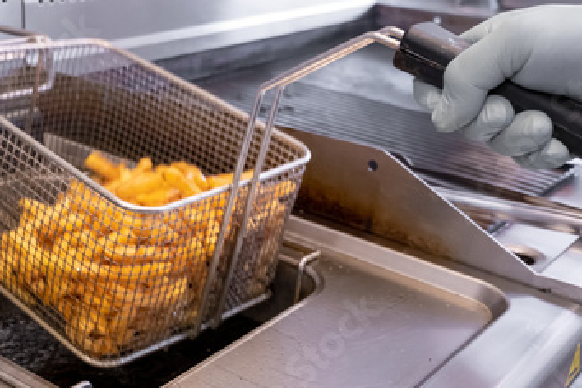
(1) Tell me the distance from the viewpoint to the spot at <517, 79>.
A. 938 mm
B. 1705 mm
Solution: A. 938 mm
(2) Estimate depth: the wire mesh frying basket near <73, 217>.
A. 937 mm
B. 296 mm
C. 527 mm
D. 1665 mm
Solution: A. 937 mm
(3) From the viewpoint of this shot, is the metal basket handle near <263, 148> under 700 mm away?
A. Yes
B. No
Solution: B. No
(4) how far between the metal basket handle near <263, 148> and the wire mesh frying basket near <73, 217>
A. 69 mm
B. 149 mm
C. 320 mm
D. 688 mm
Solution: B. 149 mm
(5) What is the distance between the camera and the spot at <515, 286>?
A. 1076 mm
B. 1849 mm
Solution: A. 1076 mm
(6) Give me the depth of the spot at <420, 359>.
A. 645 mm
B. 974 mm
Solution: B. 974 mm
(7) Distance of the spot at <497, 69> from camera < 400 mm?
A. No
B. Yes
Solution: A. No
